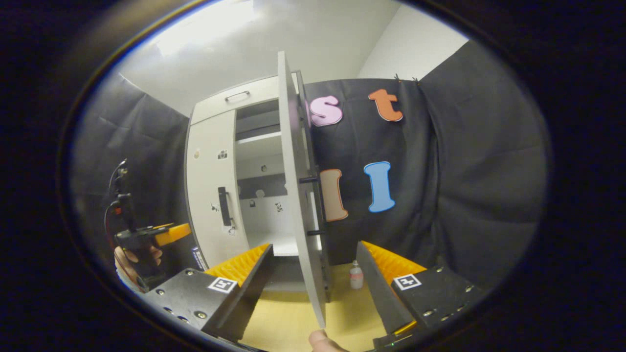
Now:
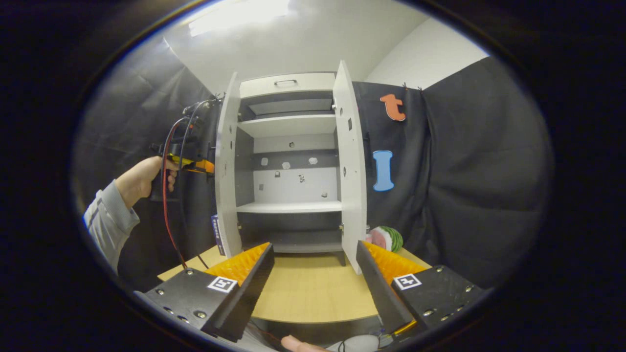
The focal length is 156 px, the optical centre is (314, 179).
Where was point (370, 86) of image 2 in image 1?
[356, 83]
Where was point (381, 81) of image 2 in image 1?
[369, 76]
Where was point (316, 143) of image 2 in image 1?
hidden
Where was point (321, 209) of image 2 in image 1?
[291, 253]
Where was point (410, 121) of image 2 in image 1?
[409, 119]
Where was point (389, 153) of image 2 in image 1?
[386, 164]
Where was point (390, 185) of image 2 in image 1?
[390, 203]
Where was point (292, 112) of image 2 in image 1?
[260, 128]
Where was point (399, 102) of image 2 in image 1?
[392, 98]
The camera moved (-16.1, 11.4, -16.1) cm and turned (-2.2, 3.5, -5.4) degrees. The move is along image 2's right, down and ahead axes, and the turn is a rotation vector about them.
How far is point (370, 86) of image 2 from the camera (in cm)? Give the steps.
Same point in image 1: (356, 83)
Lens distortion: too large to triangulate
Depth ≈ 99.5 cm
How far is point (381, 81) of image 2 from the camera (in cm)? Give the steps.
Same point in image 1: (369, 76)
Lens distortion: too large to triangulate
Depth ≈ 158.0 cm
